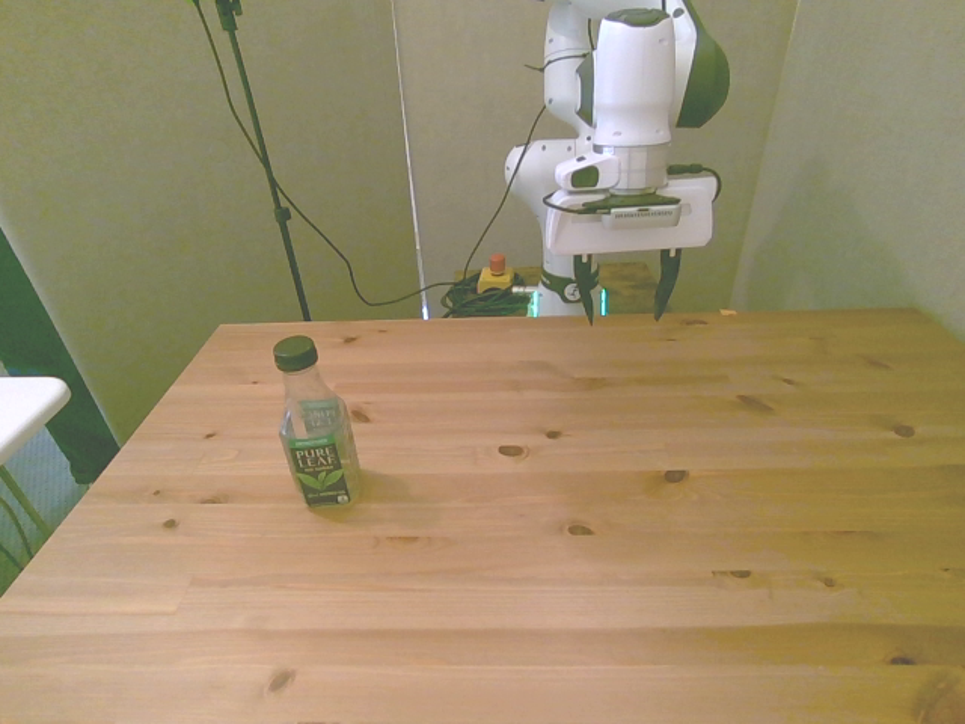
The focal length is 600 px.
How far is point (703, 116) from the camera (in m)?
0.713
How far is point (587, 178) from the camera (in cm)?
66.7
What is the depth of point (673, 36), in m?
0.611
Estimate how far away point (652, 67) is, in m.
0.607
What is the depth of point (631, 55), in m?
0.604
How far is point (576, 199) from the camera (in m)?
0.683
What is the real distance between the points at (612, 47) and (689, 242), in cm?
23.6
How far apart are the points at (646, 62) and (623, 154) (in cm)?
9.0
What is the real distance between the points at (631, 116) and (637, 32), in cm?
7.8
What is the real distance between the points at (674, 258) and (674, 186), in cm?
8.9
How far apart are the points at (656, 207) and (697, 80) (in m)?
0.149
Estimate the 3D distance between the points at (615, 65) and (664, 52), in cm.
4.9
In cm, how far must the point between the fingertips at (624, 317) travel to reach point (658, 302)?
4.6
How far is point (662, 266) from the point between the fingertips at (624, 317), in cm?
8.2
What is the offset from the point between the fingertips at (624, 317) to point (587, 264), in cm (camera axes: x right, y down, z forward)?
-5.7, -6.1, -4.5
